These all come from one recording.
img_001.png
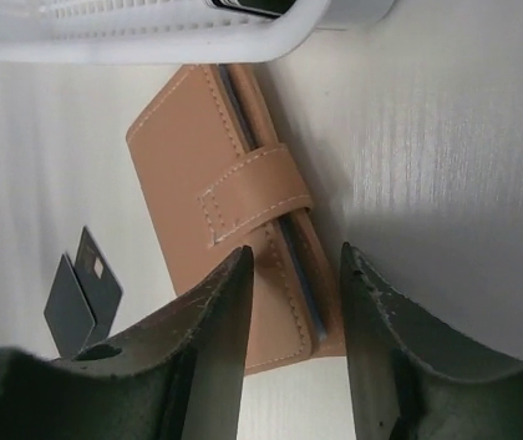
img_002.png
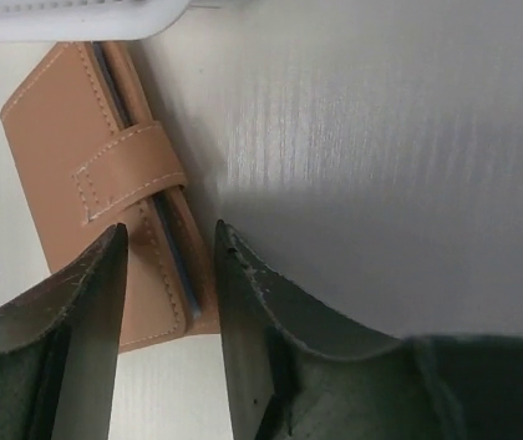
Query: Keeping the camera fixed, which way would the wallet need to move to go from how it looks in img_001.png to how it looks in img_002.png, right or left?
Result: left
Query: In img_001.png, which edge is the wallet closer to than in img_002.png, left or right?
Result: right
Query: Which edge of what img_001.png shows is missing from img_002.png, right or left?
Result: left
